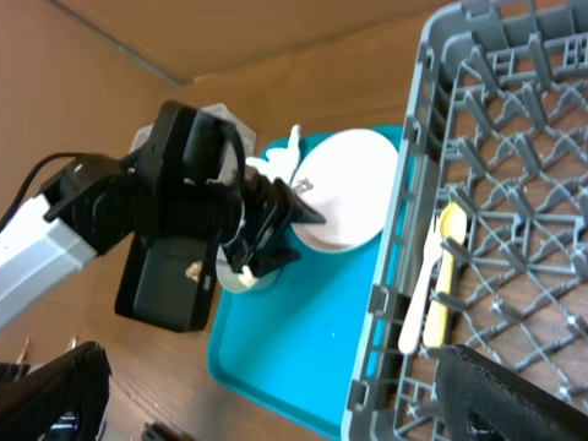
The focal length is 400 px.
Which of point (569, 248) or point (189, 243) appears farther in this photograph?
point (189, 243)

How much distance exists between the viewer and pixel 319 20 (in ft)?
2.29

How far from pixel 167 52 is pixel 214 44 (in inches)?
6.70

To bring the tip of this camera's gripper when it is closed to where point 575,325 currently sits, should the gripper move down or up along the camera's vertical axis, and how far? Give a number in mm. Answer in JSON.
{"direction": "down", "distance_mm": 60}

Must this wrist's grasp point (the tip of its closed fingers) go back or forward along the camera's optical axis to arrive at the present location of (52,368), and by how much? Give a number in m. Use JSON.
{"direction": "back", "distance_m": 0.021}

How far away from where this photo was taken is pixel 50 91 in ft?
3.01

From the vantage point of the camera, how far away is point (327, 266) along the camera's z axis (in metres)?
0.57

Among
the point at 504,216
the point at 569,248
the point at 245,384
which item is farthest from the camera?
the point at 245,384

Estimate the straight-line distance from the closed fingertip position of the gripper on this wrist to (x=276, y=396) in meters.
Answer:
0.51

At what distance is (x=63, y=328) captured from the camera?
3.170 feet

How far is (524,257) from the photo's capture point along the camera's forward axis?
1.351ft

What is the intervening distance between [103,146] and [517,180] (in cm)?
94.9

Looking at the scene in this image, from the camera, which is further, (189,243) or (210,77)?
(210,77)

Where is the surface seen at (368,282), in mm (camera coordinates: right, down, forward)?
(95, 80, 523)

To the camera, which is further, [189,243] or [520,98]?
[189,243]

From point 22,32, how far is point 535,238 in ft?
3.51

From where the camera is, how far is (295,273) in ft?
1.97

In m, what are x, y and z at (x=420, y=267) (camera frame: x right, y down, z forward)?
(0.142, 0.053, 0.455)

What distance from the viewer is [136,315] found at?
2.734ft

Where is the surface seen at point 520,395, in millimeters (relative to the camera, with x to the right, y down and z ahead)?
(38, 29, 68)

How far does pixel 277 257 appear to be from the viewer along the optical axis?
0.48m

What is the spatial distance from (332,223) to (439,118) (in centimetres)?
19.9

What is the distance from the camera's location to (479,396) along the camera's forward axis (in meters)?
0.08

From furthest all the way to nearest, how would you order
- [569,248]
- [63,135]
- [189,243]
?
1. [63,135]
2. [189,243]
3. [569,248]

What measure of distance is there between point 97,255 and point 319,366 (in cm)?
32.5

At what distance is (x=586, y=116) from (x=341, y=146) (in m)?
0.30

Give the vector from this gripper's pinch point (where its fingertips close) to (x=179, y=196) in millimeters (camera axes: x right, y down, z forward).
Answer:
(-101, -57, 270)
